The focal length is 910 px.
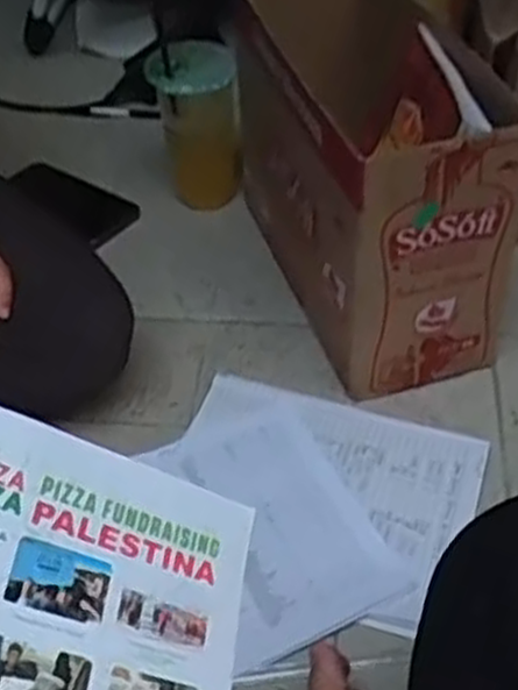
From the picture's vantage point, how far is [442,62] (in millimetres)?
721

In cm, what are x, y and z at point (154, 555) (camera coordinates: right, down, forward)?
(-3.0, 6.0, 25.6)

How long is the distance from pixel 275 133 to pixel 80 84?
1.347 ft

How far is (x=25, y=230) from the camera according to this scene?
72.3 cm

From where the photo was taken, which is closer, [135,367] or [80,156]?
[135,367]

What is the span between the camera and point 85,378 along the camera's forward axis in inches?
27.66

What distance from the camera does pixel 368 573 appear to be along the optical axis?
0.65 metres

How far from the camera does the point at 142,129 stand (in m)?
1.02

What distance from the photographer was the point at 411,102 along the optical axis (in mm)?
736

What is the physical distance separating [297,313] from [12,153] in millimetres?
342

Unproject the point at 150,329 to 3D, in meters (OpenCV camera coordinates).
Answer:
(-0.097, -0.013, 0.832)

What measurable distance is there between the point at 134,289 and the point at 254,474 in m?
0.24

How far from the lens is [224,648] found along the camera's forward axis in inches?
9.97

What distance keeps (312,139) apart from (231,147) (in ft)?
0.88

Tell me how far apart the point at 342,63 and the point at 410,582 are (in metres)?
0.42

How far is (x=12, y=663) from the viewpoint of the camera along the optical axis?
221 mm

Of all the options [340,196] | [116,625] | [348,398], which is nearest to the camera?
[116,625]

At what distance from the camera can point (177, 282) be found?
875mm

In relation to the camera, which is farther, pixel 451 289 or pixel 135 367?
pixel 135 367

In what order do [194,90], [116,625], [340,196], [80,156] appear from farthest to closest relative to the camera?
[80,156]
[194,90]
[340,196]
[116,625]

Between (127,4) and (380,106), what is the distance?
48.9cm

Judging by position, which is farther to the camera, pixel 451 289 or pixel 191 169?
pixel 191 169

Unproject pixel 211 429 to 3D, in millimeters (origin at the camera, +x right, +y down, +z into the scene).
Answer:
(-39, 70, 747)
